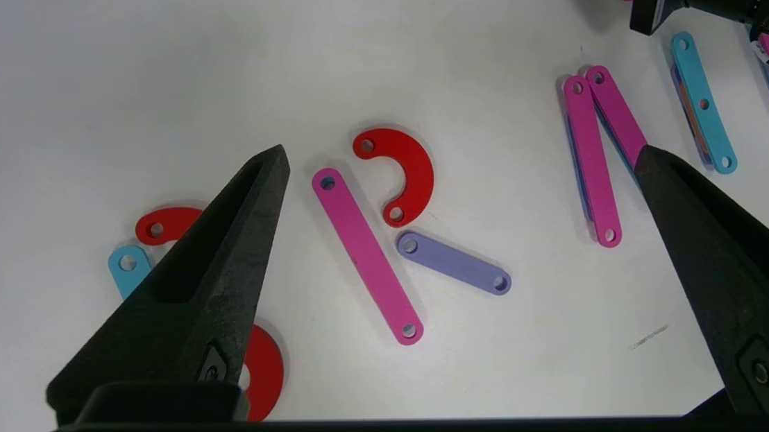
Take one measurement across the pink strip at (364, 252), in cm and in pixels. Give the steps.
Real size: about 13.1 cm
Edges: (320, 171), (414, 342)
Apparent size = sqrt((414 - 320)^2 + (342 - 171)^2) = 195 px
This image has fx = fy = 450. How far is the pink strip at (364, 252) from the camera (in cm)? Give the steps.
Depth = focal length * real size / apparent size = 450 * 13.1 / 195 = 30.2 cm
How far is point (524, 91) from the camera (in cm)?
33.1
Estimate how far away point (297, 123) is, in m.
0.29
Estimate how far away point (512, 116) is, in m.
0.33
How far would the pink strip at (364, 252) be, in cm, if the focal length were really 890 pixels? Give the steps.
Depth = focal length * real size / apparent size = 890 * 13.1 / 195 = 59.8 cm
